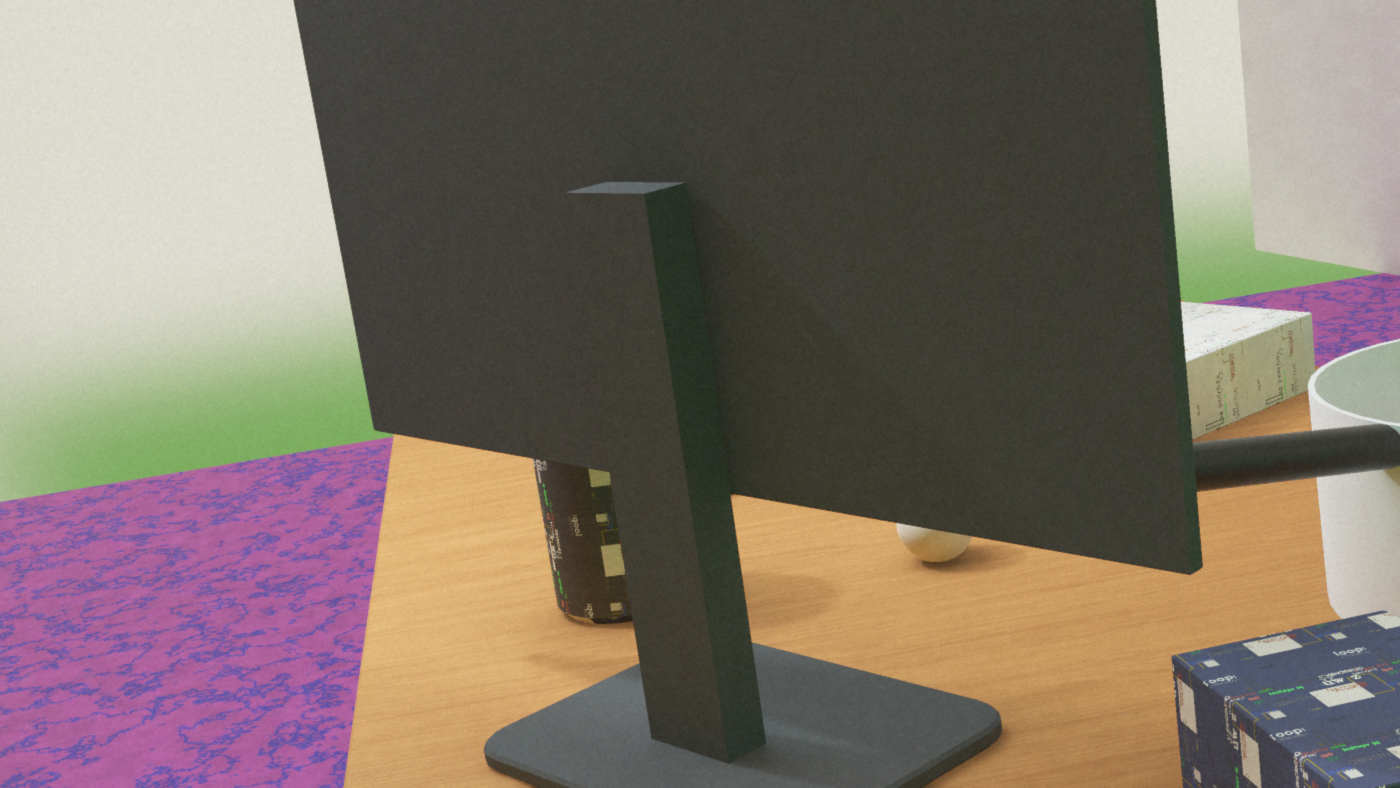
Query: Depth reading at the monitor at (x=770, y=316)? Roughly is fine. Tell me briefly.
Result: It's 842 mm away.
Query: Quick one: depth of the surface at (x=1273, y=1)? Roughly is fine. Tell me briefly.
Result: It's roughly 6036 mm from the lens.
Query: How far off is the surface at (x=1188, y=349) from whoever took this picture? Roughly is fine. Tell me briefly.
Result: I'd estimate 1341 mm.
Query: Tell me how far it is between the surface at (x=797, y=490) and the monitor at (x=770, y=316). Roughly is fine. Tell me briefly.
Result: That's roughly 79 mm.
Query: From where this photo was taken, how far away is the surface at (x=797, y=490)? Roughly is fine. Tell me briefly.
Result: It's 859 mm away.
